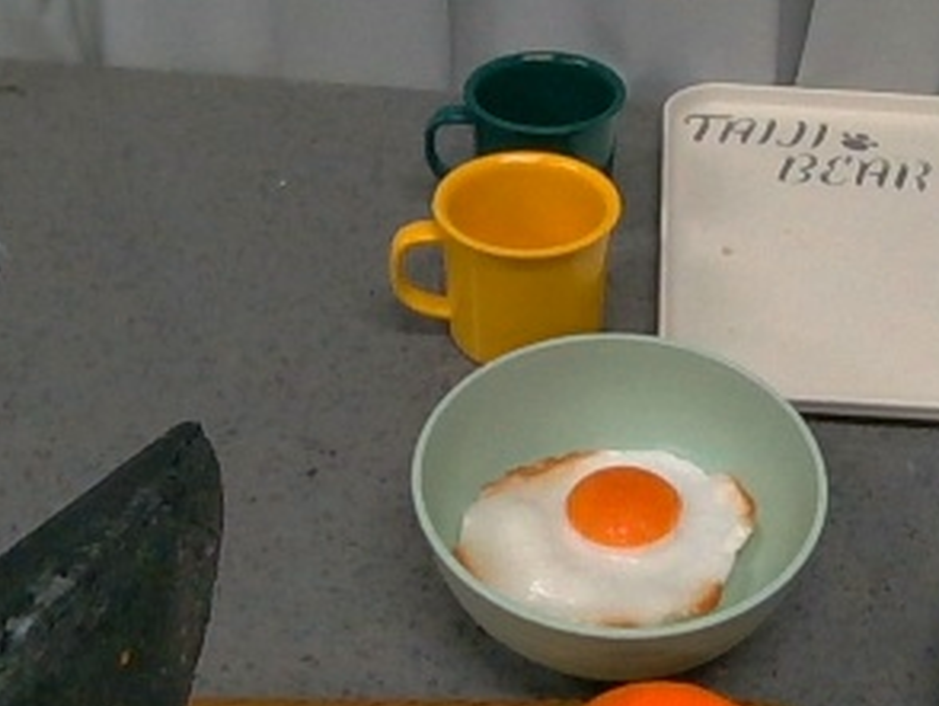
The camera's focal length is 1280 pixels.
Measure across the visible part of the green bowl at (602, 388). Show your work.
Physical span ≈ 12.9 cm
Opposite edges: (416, 506), (825, 506)
Apparent span = 825 - 416 = 409 px
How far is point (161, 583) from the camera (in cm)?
8.6
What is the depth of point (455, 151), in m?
0.63
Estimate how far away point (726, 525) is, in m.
0.44
